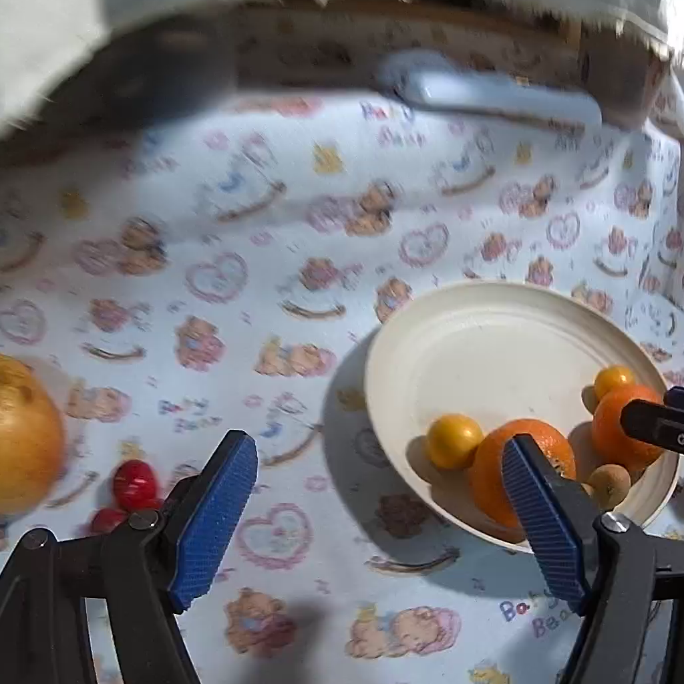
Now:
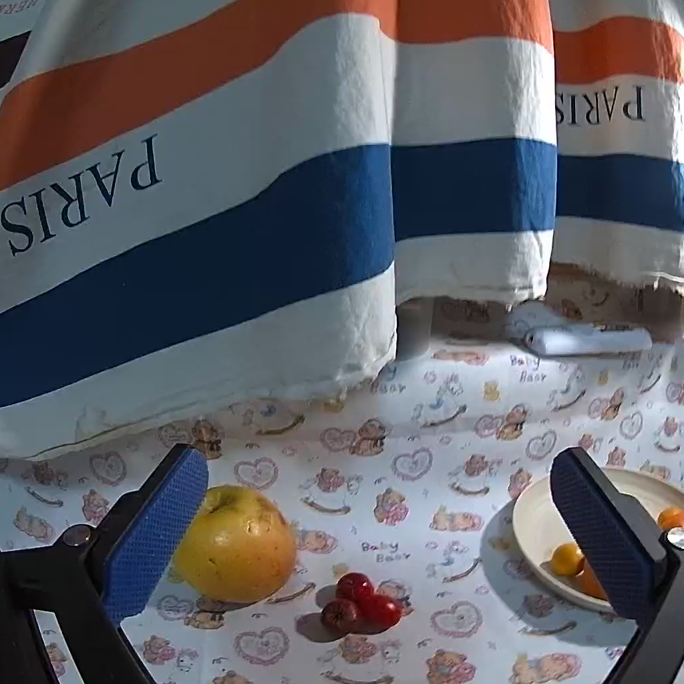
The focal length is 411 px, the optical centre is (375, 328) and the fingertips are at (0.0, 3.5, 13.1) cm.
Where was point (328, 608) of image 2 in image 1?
[98, 519]
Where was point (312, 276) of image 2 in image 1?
out of view
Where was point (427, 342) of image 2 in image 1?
[227, 93]
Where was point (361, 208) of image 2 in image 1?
out of view
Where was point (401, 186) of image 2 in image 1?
out of view
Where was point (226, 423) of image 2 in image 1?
out of view
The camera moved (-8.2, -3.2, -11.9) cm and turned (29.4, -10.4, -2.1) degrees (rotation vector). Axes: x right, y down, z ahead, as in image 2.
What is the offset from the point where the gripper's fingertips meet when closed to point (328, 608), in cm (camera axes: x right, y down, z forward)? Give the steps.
Same point in image 1: (98, 519)
Lens distortion: too large to triangulate
Estimated depth ~ 21.8 cm
Right of the camera ~ -3.0 cm
Down from the camera ~ 17.9 cm
From the fingertips = (right, down, depth) - fingertips = (-3.0, 17.9, 21.8) - (0.0, 3.5, 13.1) = (-3.0, 14.4, 8.7) cm
Would closing now pinch that exact spot? no
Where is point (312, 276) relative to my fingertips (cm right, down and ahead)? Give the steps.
Same point in image 1: out of view, so can't triangulate
Estimated depth ~ 18.8 cm
Right of the camera = (x - centre x) * depth / focal length = (312 - 375) * 18.8 / 411 = -2.9 cm
Down from the camera = (y - centre y) * depth / focal length = (276 - 328) * 18.8 / 411 = -2.4 cm
From the fingertips = (right, down, depth) - fingertips = (-2.9, -2.4, 18.8) - (0.0, 3.5, 13.1) = (-2.9, -5.9, 5.7) cm
Would closing now pinch that exact spot? no
